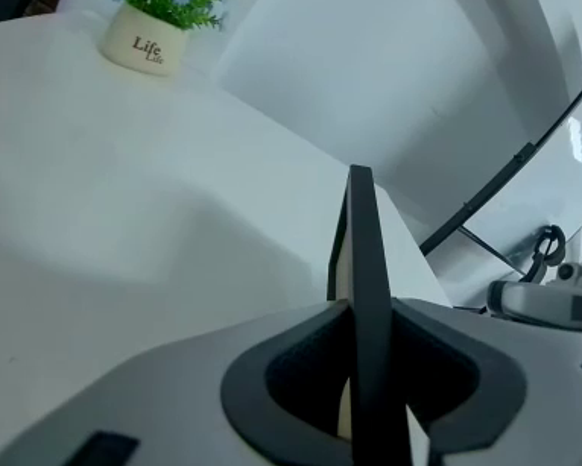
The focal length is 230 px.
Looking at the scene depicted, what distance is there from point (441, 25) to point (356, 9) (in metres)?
0.26

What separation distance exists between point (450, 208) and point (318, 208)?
35.20 inches

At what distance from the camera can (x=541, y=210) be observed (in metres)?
0.54

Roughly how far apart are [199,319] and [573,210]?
4.765ft

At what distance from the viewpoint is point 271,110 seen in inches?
22.96

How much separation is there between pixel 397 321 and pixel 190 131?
29.7cm

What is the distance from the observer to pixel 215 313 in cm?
15.9

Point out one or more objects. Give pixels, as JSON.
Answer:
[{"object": "plant", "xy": [160, 6]}]

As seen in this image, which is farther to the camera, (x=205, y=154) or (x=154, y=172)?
(x=205, y=154)

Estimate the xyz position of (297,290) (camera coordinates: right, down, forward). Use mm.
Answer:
(4, 52, 212)

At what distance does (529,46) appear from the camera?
12.62 inches

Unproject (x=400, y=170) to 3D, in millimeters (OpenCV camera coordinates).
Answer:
(391, -222, 742)

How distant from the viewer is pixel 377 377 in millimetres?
80

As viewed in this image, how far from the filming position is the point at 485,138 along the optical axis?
2.053 ft

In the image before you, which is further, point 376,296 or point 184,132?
point 184,132

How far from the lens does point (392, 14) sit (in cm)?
38.3

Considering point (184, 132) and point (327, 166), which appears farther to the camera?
point (327, 166)

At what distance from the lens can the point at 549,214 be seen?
0.56 meters
